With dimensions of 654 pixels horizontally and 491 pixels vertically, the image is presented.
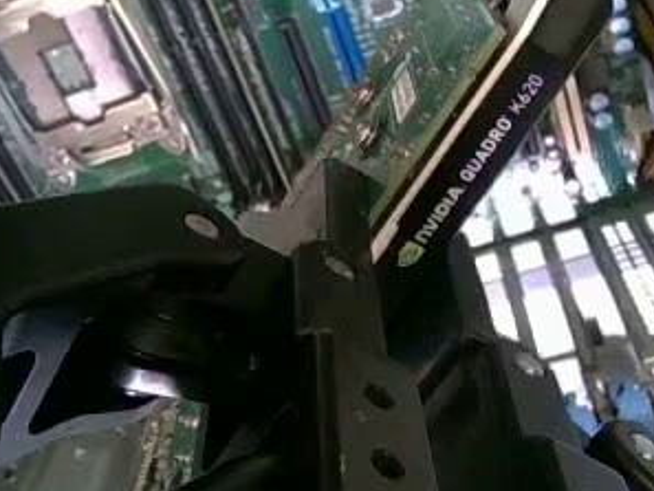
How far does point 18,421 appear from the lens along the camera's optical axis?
0.09 m

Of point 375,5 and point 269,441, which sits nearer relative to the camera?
point 269,441

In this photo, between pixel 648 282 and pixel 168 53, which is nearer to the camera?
pixel 648 282

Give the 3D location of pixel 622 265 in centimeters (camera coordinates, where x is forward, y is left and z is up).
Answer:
(36.2, -12.4, -0.8)

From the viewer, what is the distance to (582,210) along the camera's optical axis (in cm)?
39.9

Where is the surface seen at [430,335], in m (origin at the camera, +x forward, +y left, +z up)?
(0.131, -0.016, -0.014)

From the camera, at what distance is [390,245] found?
0.14 meters

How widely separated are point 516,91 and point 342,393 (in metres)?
0.06

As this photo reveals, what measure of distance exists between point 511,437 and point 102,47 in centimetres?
30.9

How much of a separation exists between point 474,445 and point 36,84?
0.32m

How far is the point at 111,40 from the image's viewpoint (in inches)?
14.45

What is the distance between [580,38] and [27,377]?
88mm

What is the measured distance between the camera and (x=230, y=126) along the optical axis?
15.16 inches

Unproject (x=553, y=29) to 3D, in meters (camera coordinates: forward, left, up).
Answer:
(0.125, -0.033, 0.031)

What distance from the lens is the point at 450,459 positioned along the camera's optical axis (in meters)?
0.11

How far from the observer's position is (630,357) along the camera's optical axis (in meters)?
0.32

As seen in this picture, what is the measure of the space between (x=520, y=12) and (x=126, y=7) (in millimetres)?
264

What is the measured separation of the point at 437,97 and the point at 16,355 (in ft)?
0.25

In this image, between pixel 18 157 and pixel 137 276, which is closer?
pixel 137 276

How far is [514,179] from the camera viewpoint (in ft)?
1.29

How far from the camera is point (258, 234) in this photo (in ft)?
0.42

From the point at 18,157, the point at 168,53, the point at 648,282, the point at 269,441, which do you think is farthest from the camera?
the point at 18,157

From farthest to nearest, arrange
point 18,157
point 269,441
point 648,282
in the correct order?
point 18,157 > point 648,282 > point 269,441
